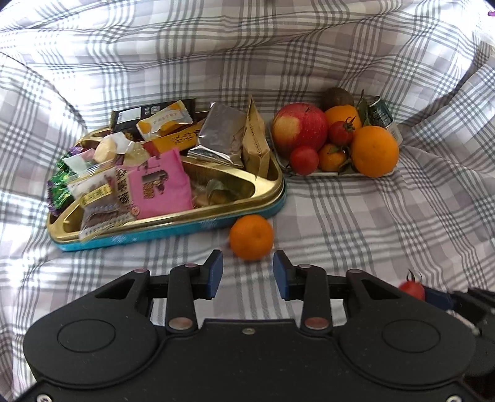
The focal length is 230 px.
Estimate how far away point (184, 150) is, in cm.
25.7
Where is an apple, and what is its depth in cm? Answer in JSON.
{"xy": [299, 124], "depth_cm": 26.0}
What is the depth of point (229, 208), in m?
0.227
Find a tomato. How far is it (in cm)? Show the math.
Location: (303, 159)
Edges: (300, 146), (307, 174)
Apparent size = sqrt((307 - 300)**2 + (174 - 146)**2) = 29 px
Actual size ~ 3.4 cm
Depth = focal length * actual size / apparent size = 230 * 3.4 / 29 = 27.0 cm
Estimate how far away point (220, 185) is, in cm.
23.9
